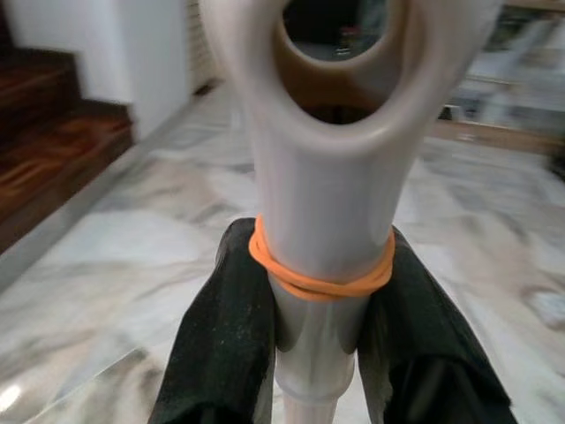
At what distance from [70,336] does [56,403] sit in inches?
5.80

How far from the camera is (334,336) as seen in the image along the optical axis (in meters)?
0.07

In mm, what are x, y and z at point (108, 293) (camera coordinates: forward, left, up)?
(930, 460, -216)

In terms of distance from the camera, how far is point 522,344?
0.91 m

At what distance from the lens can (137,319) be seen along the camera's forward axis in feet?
2.89

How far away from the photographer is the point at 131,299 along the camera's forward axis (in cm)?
92.1

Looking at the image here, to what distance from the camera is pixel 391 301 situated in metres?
0.07

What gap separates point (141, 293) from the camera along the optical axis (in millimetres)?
938

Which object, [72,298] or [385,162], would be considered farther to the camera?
[72,298]

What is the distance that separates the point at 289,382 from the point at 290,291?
0.04 metres

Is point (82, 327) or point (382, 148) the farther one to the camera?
point (82, 327)

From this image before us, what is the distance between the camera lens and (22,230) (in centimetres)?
93.3

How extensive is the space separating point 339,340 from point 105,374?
88.2cm

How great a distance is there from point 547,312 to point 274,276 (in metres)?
1.21

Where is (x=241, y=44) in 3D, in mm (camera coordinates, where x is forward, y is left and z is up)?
(52, 6, 24)

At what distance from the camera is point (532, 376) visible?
0.85 meters

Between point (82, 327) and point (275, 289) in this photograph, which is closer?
point (275, 289)
